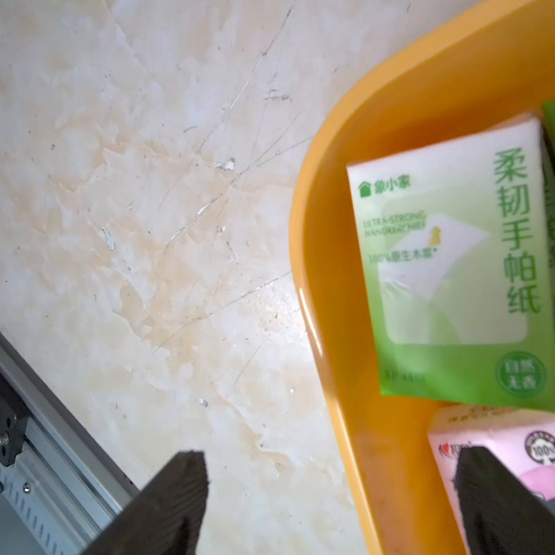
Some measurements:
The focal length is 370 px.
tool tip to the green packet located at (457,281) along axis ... 3.1 centimetres.
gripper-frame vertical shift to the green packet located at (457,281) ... Up 3.8 centimetres.
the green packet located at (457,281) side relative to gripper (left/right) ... Right.
